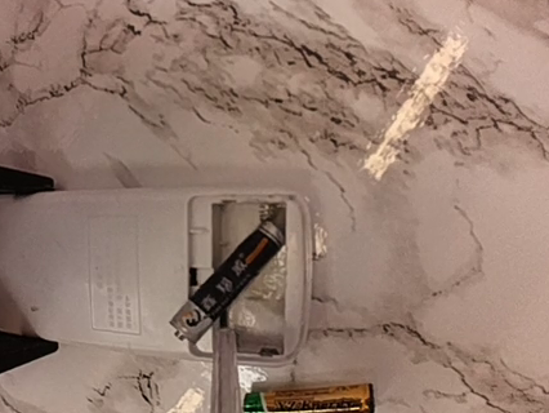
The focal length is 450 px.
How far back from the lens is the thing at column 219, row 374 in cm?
about 10.8 cm
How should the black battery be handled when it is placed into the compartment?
Align its terminals correctly and insert it gently.
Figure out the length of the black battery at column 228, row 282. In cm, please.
about 4.2 cm
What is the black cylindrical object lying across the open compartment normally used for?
It is a battery, which is normally used to supply electrical power to a small device.
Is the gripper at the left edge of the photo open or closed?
The gripper appears to be open, with its two dark fingers apart.
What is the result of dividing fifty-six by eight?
Fifty-six divided by eight is seven.
